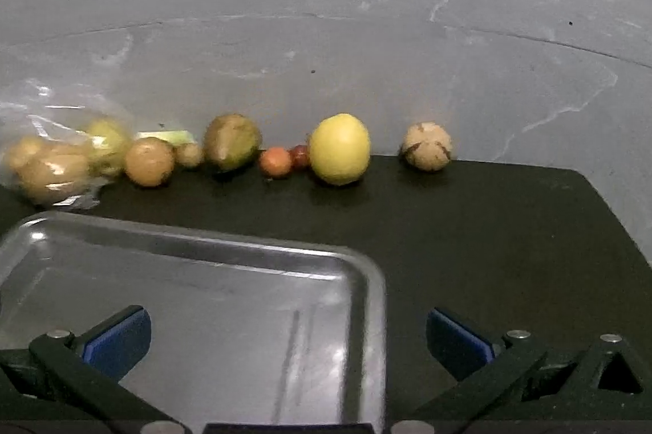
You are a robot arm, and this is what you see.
the yellow lemon at <339, 144> depth (inches) = 14
width of the yellow lemon at <339, 144> (inches) = 2
distance between the yellow lemon at <339, 144> and the metal tray at <269, 332> (inches) = 7
